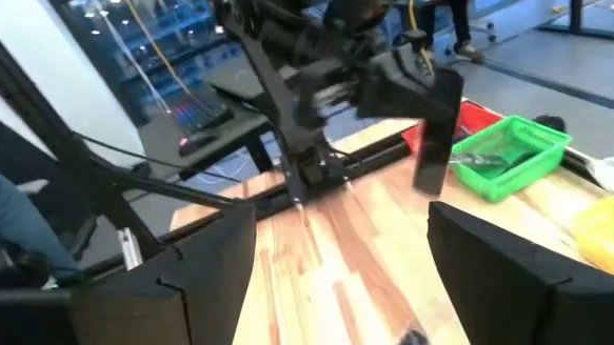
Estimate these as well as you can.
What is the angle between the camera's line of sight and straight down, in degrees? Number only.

58

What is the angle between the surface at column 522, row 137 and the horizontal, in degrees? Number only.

78

